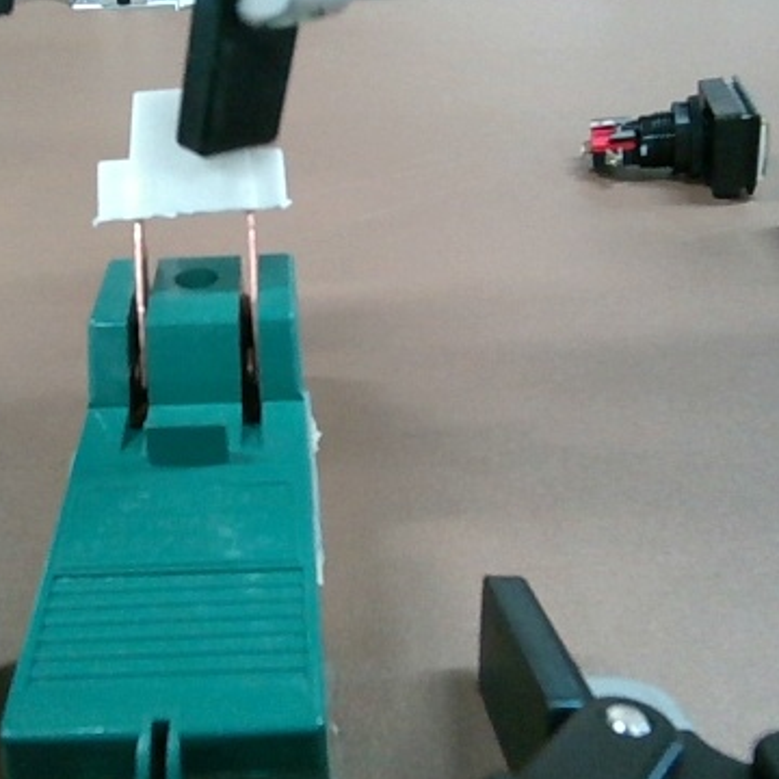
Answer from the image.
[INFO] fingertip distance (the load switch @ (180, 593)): 4.4 centimeters
